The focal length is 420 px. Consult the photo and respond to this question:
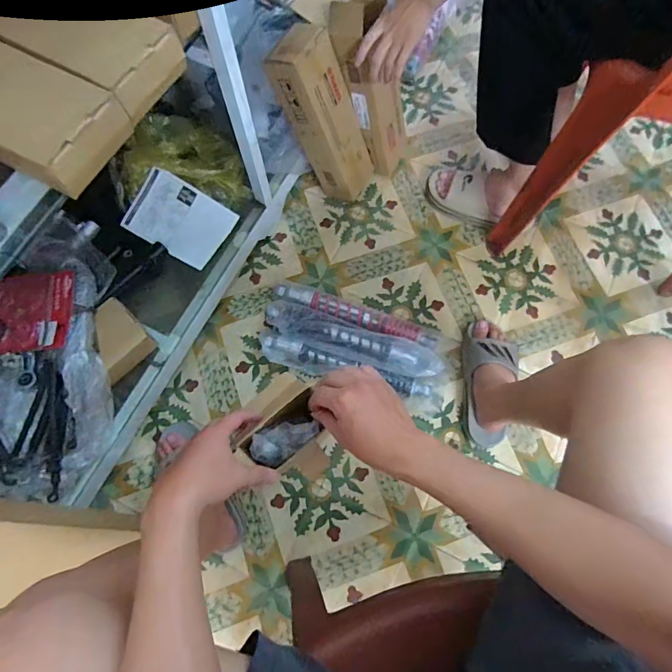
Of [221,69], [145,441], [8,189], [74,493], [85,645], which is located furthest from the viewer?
[145,441]

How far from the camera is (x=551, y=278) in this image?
3.235 feet

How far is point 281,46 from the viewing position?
0.769 meters

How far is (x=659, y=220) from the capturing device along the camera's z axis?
1.041 m

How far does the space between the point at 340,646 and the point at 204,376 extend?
2.011ft

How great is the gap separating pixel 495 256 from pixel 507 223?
0.109 metres

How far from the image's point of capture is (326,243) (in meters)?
1.013

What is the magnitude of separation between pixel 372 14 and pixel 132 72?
0.470m

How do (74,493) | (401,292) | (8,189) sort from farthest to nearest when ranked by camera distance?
(401,292) → (74,493) → (8,189)

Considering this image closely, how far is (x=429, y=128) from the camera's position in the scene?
115.7 cm

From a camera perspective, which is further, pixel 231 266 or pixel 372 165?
pixel 372 165

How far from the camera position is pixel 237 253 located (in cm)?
92.6

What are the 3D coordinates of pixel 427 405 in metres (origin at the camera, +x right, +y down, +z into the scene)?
(0.190, 0.144, 0.877)

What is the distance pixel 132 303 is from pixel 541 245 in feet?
3.012

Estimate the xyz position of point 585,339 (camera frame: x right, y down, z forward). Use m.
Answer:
(0.545, 0.008, 0.925)

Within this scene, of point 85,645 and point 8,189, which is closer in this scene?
point 85,645

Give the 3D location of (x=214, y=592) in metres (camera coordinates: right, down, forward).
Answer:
(-0.226, 0.476, 0.788)

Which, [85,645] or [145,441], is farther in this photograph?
[145,441]

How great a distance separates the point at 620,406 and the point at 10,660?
1.821 ft

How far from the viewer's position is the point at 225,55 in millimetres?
598

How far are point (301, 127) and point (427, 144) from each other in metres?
0.429

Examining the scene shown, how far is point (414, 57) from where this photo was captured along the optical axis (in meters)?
1.177

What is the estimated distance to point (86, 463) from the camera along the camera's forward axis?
745mm
